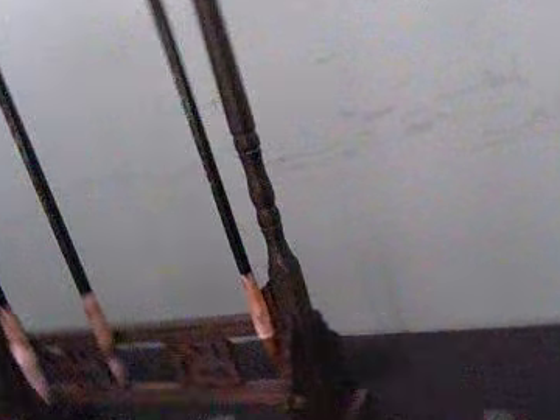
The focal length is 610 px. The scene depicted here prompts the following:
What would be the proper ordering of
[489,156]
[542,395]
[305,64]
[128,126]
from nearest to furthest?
[542,395] → [489,156] → [305,64] → [128,126]

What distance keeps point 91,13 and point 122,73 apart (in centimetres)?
5.4

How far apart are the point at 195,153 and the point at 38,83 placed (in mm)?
172

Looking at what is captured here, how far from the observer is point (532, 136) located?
0.407 meters

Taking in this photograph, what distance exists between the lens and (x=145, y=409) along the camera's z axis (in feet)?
1.655

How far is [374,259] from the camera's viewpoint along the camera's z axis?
0.495m

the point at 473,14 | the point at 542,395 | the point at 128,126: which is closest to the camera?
the point at 542,395

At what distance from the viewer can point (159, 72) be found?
1.717ft

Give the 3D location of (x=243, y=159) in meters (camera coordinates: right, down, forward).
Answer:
(-0.018, -0.025, 0.316)

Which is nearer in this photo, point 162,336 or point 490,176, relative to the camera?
point 162,336

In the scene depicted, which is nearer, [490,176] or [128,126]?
[490,176]

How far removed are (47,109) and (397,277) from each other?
0.361 meters

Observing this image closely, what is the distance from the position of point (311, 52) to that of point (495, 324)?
0.251 metres

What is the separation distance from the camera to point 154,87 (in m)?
0.531

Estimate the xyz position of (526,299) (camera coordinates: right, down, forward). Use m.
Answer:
(0.186, 0.068, 0.446)

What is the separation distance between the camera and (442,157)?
1.445 feet

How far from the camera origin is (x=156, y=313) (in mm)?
631

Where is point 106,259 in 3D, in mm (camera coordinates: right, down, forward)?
(-175, 50, 635)

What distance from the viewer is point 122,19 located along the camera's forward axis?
520 millimetres

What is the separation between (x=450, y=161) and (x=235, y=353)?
8.07 inches

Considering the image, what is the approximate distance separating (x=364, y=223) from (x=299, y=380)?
18.9cm

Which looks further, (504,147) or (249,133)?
(504,147)

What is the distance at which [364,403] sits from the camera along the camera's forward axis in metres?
0.390
